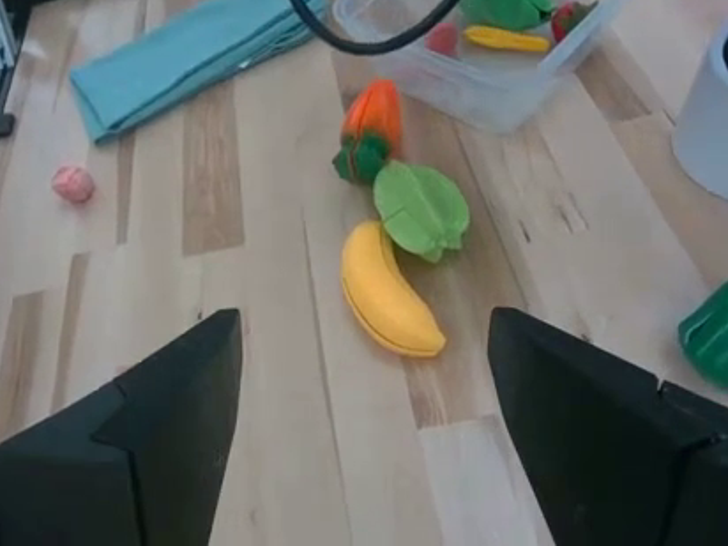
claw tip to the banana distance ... 21.3 cm
